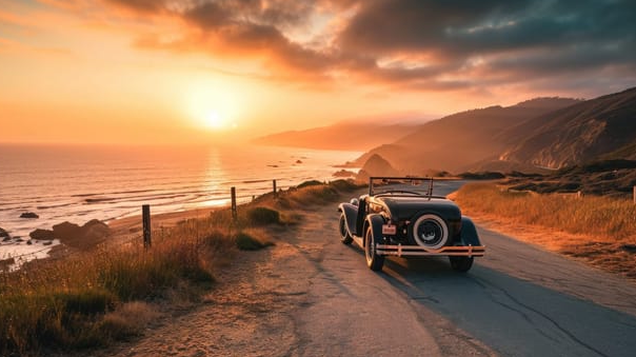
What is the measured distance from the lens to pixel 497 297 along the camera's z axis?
6.14 m

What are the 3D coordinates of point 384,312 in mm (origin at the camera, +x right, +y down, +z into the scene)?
(966, 1937, 5366)

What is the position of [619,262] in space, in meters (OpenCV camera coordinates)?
(7.04, 1.97, 8.70)

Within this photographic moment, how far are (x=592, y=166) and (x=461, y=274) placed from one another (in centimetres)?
4946

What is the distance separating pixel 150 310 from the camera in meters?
5.18

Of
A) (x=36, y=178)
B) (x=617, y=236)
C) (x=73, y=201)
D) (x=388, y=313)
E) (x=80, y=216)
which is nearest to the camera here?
(x=388, y=313)

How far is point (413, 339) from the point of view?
14.5 ft

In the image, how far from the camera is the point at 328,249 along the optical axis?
403 inches

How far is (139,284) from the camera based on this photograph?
229 inches

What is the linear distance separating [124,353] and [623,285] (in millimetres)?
8429

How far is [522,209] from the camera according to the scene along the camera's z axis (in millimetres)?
16953

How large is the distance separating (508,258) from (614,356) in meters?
5.38

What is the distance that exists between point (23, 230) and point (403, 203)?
1446 inches

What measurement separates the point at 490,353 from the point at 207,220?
10.9 metres

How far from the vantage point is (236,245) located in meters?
9.90

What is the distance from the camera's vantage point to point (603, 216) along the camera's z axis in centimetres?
1229

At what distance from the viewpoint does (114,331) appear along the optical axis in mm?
4409

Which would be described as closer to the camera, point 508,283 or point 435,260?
point 508,283

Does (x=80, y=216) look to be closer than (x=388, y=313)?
No

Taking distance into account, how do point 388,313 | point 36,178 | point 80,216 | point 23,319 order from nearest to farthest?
point 23,319 → point 388,313 → point 80,216 → point 36,178

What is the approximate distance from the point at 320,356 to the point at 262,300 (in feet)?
7.17

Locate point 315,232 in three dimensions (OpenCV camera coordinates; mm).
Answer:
(-100, 1935, 13294)

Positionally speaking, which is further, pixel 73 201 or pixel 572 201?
pixel 73 201
